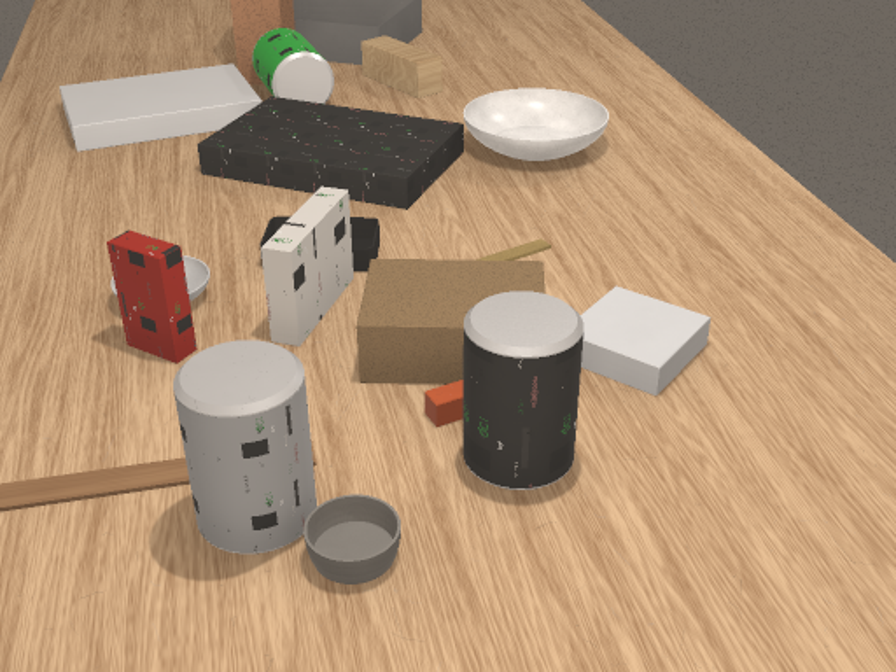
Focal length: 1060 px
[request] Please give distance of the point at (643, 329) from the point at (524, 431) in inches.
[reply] ~7.4 inches
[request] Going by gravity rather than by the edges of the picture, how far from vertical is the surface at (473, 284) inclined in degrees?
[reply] ~90 degrees
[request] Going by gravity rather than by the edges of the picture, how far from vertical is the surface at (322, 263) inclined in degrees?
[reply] ~0 degrees
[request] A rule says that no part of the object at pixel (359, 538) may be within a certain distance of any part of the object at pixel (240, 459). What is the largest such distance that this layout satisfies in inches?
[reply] ~0.2 inches
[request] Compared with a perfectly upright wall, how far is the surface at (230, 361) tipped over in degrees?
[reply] ~90 degrees
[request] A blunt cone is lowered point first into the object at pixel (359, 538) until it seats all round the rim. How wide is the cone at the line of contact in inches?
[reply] ~2.1 inches
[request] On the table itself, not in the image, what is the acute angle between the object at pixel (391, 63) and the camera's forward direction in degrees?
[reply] ~40 degrees
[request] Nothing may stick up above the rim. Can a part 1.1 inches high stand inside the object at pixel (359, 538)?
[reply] Nope
